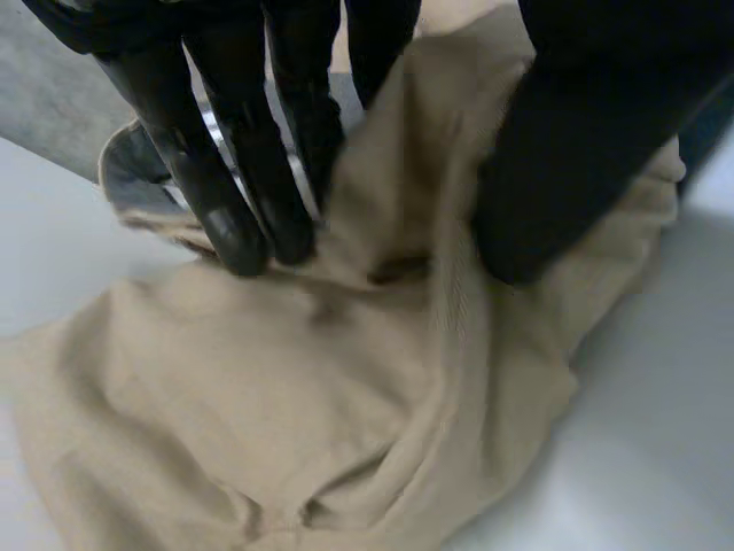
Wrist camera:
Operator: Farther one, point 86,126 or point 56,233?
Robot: point 86,126
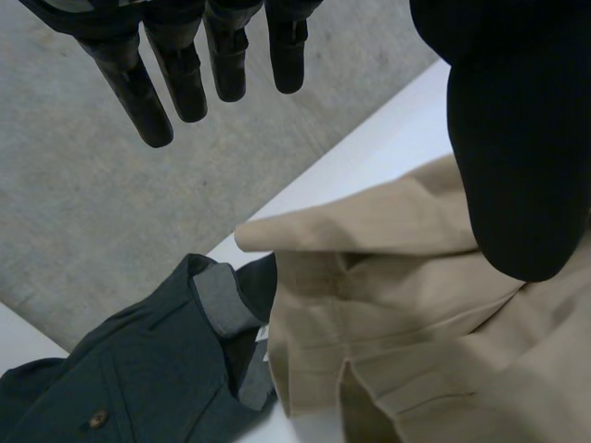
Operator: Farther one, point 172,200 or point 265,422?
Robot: point 172,200
